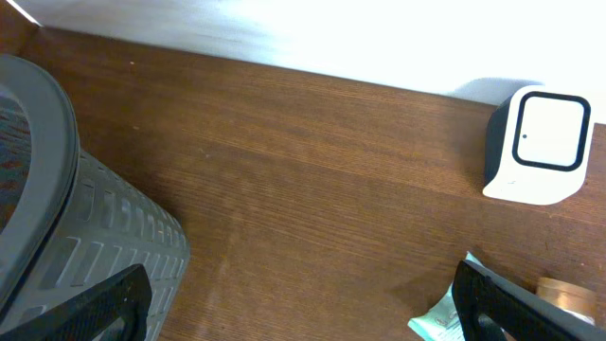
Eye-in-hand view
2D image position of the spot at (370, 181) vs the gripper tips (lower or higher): higher
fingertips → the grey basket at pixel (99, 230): 170 millimeters
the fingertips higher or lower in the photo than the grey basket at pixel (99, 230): lower
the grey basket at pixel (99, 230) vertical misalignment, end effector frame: 51 millimeters down
